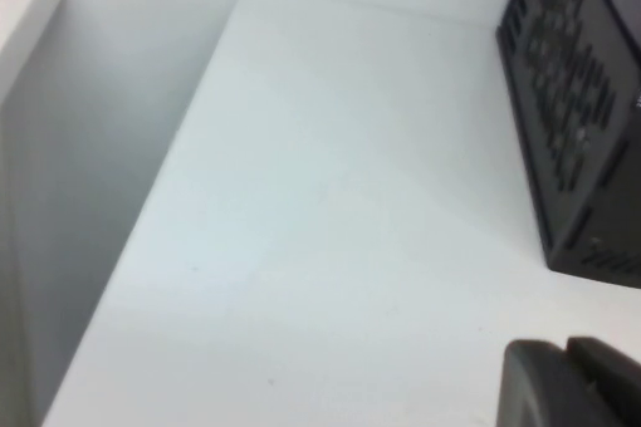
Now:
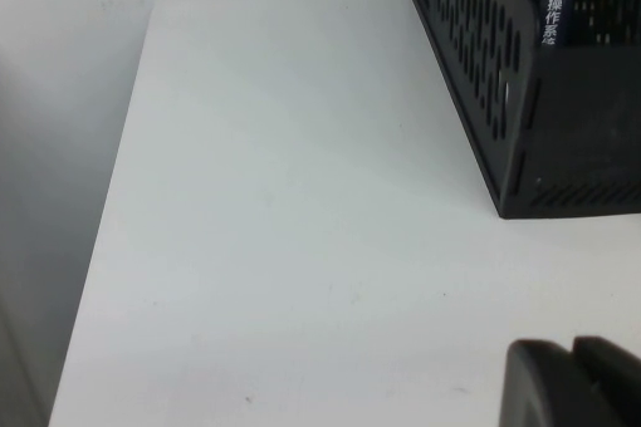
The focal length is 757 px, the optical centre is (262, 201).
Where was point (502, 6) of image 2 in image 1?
[601, 64]
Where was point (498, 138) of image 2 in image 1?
[564, 190]
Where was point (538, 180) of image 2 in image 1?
[597, 241]
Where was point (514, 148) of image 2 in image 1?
[582, 204]
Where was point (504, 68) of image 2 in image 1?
[590, 124]
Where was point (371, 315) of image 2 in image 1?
[405, 332]
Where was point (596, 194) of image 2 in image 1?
out of view
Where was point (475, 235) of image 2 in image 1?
[521, 280]
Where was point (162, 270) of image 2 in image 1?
[208, 240]
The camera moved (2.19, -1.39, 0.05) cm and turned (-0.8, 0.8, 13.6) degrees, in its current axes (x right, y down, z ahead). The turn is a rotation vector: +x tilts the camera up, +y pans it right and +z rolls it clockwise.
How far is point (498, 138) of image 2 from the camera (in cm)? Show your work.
In image 1: (564, 190)
Lens distortion: small
Without the rotation = (564, 190) rotated by (0.8, -0.8, -13.6) degrees = (540, 110)
Shift in x = 540 - 498 = 42 px
Pixels from centre = 540 - 262 = 278 px
Depth = (focal length · move right - pixels from centre · move ahead) / shift = (757 · 2.19 - 278 · 0.05) / 42 = (1657.83 - 13.9) / 42 = 1643.93 / 42 = 39.1 cm
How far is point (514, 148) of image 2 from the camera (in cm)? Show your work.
In image 1: (582, 204)
Lens distortion: small
Without the rotation = (582, 204) rotated by (0.8, -0.8, -13.6) degrees = (560, 120)
Shift in x = 560 - 514 = 46 px
Pixels from centre = 560 - 262 = 298 px
Depth = (focal length · move right - pixels from centre · move ahead) / shift = (757 · 2.19 - 298 · 0.05) / 46 = (1657.83 - 14.9) / 46 = 1642.93 / 46 = 35.7 cm
